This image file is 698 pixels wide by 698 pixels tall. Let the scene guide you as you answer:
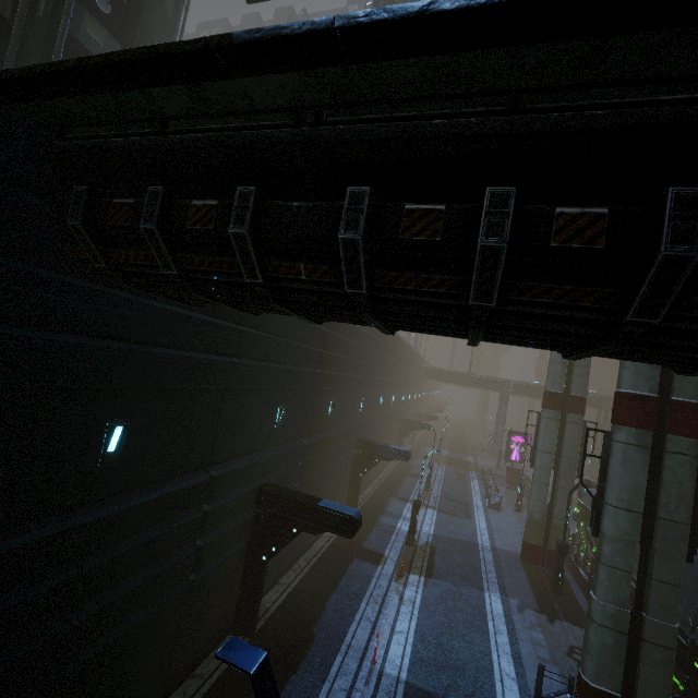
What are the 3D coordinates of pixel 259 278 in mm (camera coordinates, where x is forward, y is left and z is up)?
(4262, 1099, 859)

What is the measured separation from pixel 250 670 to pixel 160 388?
5475mm

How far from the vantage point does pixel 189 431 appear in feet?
28.6

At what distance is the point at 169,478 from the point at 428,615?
12.3 m

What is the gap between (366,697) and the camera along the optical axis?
1023 cm

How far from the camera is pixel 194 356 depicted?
8.22 m

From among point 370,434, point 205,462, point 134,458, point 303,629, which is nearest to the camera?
point 134,458

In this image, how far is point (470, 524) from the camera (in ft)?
82.2

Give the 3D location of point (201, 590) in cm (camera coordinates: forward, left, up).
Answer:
(977, 414, -677)

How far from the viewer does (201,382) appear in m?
8.54

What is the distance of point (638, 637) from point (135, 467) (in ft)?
48.2

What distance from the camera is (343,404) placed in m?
20.1

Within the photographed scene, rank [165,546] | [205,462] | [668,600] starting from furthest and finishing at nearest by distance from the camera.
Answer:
[668,600], [205,462], [165,546]

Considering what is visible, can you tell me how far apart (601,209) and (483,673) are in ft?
50.3

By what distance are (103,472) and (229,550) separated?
234 inches

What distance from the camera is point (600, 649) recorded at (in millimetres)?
10656

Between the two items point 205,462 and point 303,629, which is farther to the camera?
point 303,629

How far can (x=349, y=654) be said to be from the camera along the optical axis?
11.7 meters

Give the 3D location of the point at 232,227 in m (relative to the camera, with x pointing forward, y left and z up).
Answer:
(3.92, 1.30, 1.37)

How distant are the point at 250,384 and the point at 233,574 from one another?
6615 millimetres

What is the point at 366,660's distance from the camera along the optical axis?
1155 cm

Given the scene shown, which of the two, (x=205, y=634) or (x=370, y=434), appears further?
(x=370, y=434)

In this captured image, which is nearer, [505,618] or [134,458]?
[134,458]
